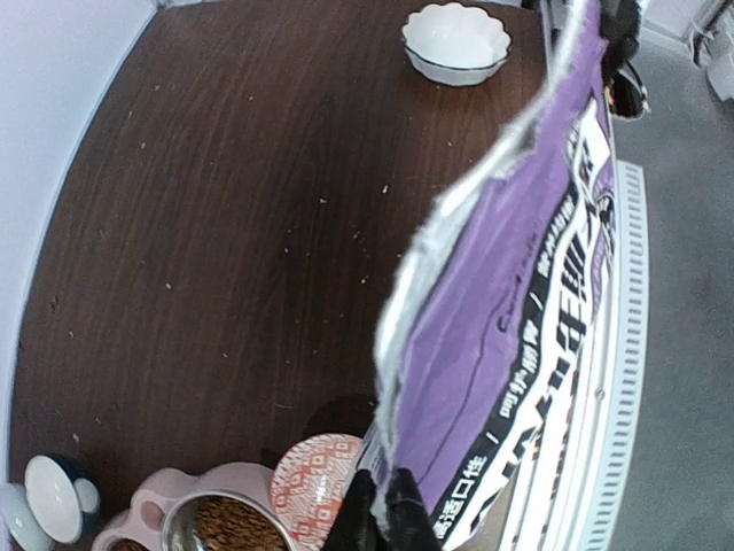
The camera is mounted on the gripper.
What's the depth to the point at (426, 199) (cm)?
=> The camera is 40.4 cm from the point at (426, 199).
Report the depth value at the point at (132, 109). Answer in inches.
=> 18.9 in or so.
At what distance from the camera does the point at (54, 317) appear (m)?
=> Estimated at 0.415 m.
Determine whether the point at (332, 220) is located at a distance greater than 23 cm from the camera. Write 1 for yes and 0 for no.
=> 1
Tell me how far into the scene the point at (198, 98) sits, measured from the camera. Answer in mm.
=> 467 mm or so.
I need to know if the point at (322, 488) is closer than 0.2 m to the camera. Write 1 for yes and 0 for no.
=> 0
